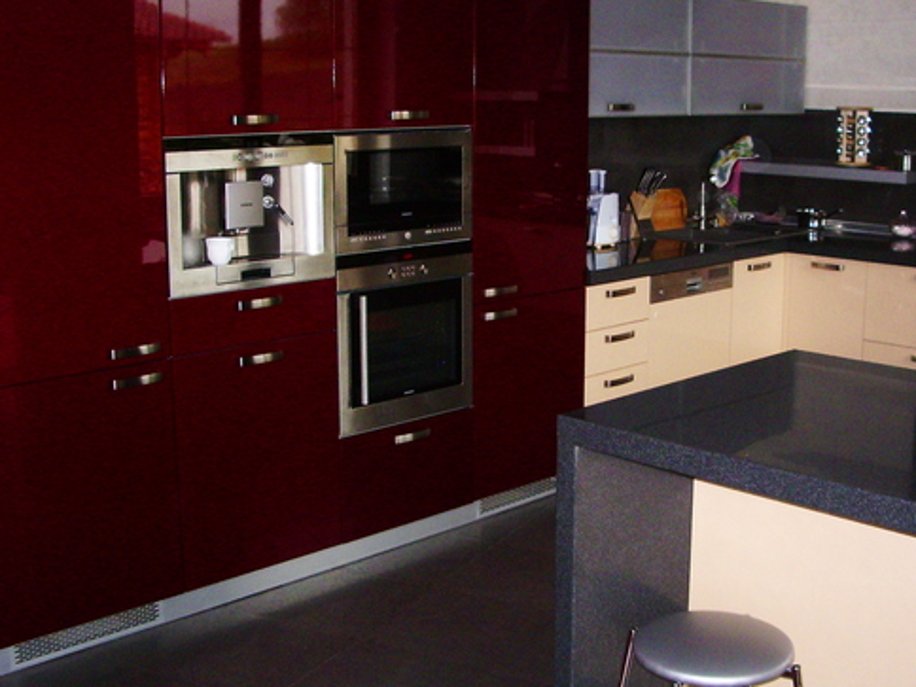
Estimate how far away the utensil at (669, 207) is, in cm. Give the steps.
Edges: (668, 187), (668, 230)
Real size ≈ 21.2 cm
Size in the image = 230 - 187 = 43 px
Focal length ≈ 1240 px
Depth = focal length · real size / size in the image = 1240 · 21.2 / 43 = 611.3 cm
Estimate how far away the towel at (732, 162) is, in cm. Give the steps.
Edges: (709, 181), (753, 139)
Real size ≈ 31.5 cm
Size in the image = √((753 - 709)² + (181 - 139)²) = 61 px
Depth = focal length · real size / size in the image = 1240 · 31.5 / 61 = 640.3 cm
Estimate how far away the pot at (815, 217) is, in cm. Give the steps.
Edges: (795, 210), (838, 214)
Real size ≈ 22.1 cm
Size in the image = √((838 - 795)² + (214 - 210)²) = 43 px
Depth = focal length · real size / size in the image = 1240 · 22.1 / 43 = 637.3 cm
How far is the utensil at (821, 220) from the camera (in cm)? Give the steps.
Edges: (796, 222), (841, 223)
Real size ≈ 22.9 cm
Size in the image = √((841 - 796)² + (223 - 222)²) = 45 px
Depth = focal length · real size / size in the image = 1240 · 22.9 / 45 = 631.0 cm
